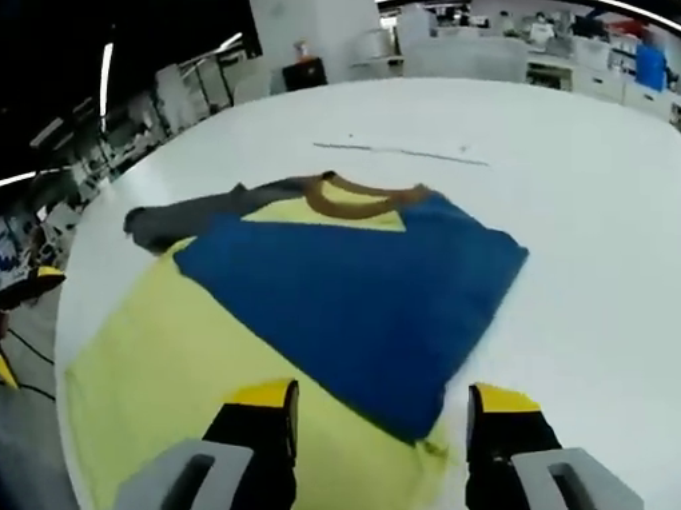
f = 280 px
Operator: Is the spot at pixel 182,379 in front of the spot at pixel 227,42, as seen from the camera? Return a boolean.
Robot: True
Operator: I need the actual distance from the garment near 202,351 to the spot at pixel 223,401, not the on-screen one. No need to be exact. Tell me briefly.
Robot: 0.05 m or so.
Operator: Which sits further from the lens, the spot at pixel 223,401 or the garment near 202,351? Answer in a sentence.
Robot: I'd go with the garment near 202,351.
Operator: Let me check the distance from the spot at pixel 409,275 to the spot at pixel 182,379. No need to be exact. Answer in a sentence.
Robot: They're about 0.18 m apart.
